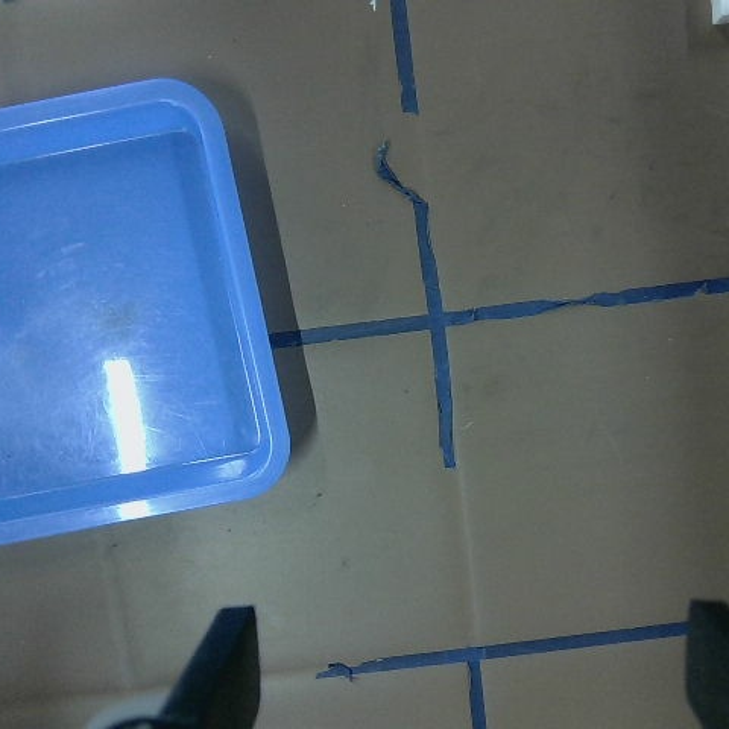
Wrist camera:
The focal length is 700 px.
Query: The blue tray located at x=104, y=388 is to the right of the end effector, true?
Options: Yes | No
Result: No
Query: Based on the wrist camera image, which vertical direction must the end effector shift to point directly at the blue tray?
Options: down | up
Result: up
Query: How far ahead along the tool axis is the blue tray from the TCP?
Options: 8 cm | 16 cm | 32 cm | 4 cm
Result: 32 cm
